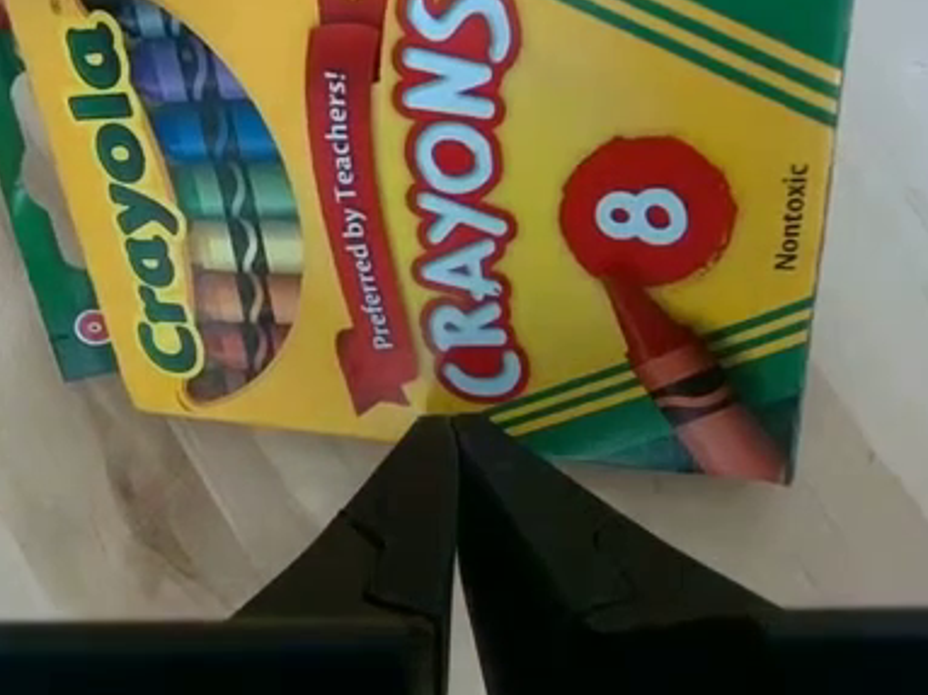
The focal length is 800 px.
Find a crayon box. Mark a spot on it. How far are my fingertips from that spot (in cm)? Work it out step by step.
Where the fingertips would meet: pixel (470, 462), depth ≈ 10.9 cm
Crayon box: pixel (432, 110), depth ≈ 8.9 cm
Forward = object depth - fingertip depth = 8.9 - 10.9 = -2.0 cm
Right of the fingertips ≈ -0.6 cm
Down from the fingertips ≈ -4.3 cm
Straight-line distance = sqrt(forward^2 + right^2 + down^2) = sqrt((-2.0)^2 + (-0.6)^2 + (-4.3)^2) = 4.8 cm
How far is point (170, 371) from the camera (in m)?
0.12
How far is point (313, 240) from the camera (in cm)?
9.9
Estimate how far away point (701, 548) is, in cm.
10.2
